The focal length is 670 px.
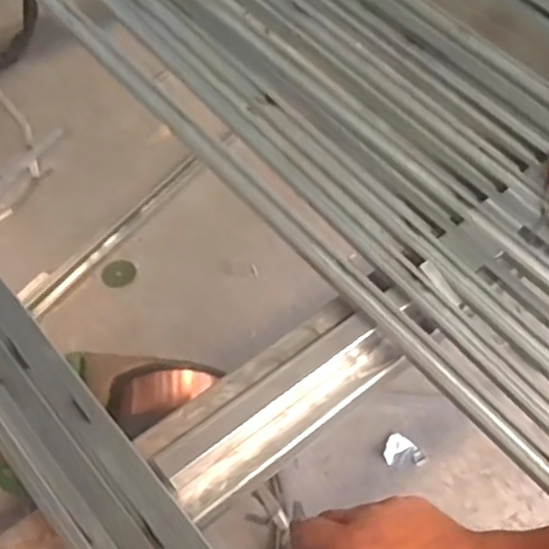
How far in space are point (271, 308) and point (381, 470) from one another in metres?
0.589

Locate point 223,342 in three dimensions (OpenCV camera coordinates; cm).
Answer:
(-13.4, 19.4, 187.8)

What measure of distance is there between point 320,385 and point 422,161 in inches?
16.89

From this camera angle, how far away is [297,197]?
3.638ft

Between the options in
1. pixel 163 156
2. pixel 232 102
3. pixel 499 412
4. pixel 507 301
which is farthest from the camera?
pixel 163 156

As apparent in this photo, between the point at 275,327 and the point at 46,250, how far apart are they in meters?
0.787

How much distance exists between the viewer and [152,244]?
6.915 ft

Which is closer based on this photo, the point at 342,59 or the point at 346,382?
the point at 346,382

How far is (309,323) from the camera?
1021 millimetres

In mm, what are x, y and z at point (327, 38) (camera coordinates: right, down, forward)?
(111, -443, 1353)

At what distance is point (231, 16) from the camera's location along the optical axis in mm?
1382

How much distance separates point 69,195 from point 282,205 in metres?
1.394

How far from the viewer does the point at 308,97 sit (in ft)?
4.093

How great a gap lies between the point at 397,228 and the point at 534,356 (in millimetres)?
296

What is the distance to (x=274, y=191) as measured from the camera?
3.687ft

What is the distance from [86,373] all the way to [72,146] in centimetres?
118.7

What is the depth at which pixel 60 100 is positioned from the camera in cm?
257.6

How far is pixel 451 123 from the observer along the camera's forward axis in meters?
1.182

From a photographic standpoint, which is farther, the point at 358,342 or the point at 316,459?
the point at 316,459

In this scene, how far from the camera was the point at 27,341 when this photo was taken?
94.3 cm

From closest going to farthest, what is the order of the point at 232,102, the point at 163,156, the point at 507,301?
the point at 507,301 → the point at 232,102 → the point at 163,156

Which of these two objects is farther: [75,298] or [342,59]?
[75,298]

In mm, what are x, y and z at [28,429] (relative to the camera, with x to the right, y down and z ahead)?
(-302, 198, 881)
